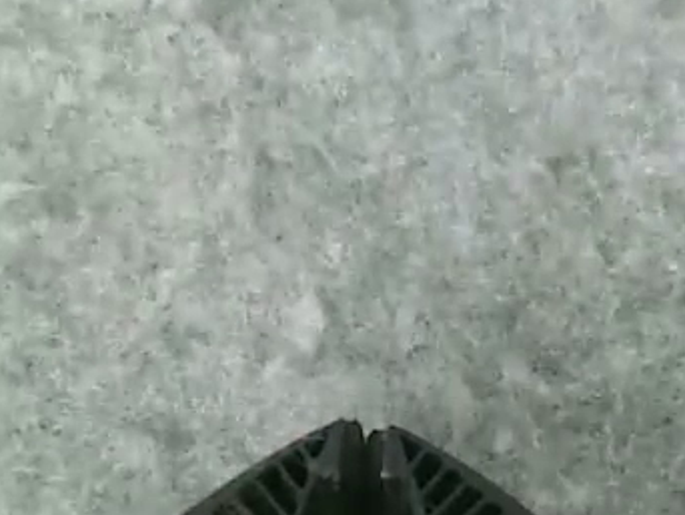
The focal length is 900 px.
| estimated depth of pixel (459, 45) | 6 in |
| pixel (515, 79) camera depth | 6 in |
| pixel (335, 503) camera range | 5 in |
